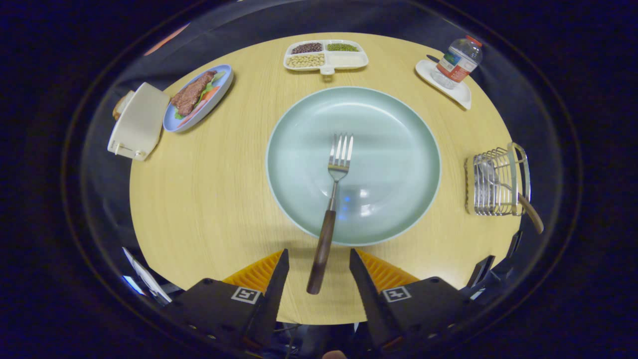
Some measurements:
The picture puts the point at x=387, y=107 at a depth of 18 cm.
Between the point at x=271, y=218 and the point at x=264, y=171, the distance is 7 cm.
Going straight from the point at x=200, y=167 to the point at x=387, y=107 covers 29 cm.
